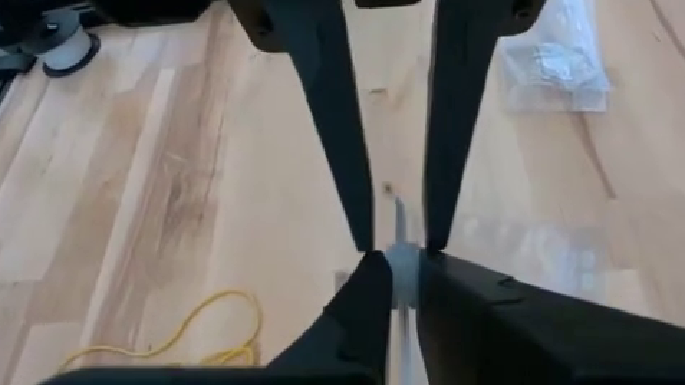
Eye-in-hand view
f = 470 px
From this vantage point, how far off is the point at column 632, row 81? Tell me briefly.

Close to 32.7cm.

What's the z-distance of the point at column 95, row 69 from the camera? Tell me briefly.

I'd estimate 48.4cm.

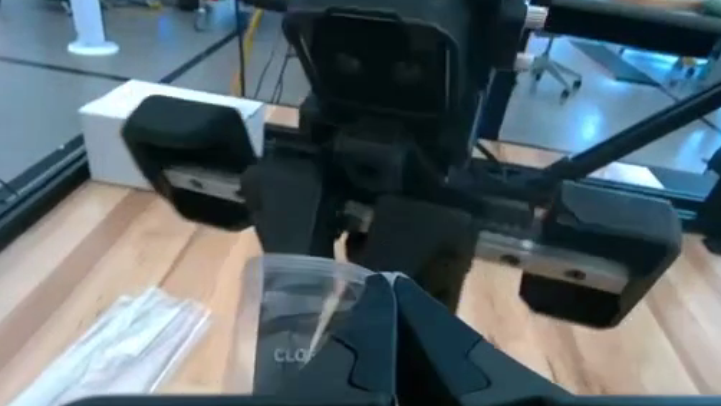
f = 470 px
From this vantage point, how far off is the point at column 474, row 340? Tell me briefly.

Close to 7.3cm.

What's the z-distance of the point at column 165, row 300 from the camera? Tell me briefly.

I'd estimate 36.0cm.

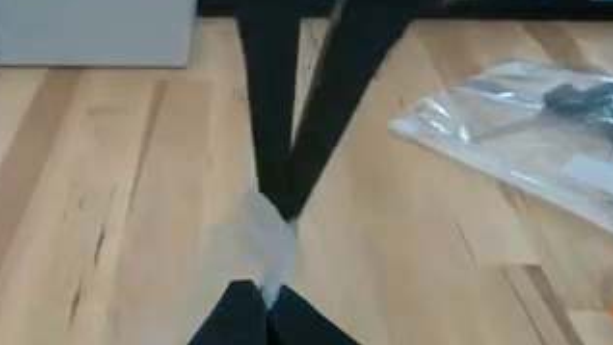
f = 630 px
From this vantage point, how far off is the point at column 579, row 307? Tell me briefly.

Close to 31.9cm.

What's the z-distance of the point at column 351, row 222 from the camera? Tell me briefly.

I'd estimate 35.5cm.

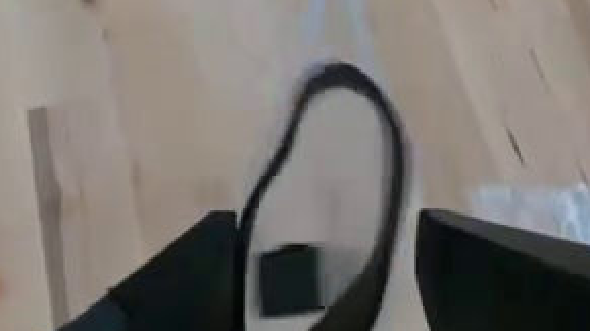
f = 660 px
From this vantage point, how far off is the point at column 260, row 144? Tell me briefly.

Close to 32.2cm.

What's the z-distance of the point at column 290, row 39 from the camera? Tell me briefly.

I'd estimate 34.2cm.

